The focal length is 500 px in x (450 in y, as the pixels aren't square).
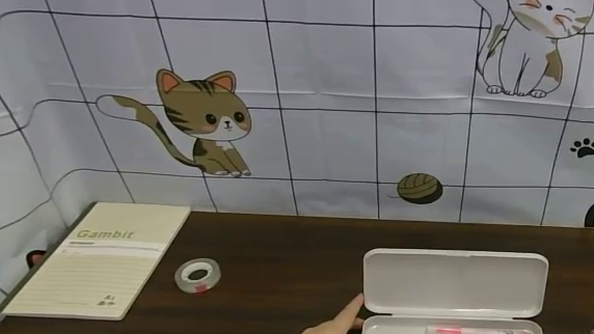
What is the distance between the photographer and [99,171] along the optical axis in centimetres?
78.4

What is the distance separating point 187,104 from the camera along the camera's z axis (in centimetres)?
66.9

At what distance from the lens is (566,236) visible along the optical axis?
657 millimetres

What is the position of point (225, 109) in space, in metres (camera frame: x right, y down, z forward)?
(-0.084, -0.079, 0.661)

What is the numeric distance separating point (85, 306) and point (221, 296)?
0.496ft

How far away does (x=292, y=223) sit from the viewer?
2.413ft

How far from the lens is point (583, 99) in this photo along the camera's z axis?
535mm

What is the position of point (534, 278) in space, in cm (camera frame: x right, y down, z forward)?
(25.4, 13.6, 50.1)

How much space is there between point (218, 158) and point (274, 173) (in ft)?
0.25

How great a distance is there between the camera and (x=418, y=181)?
66.5 cm

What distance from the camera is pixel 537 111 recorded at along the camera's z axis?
56.2cm

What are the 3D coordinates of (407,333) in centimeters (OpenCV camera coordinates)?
(12.1, 20.6, 54.3)

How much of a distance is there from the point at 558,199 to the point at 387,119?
0.27 m

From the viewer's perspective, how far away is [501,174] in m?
0.63

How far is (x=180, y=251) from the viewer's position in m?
0.72
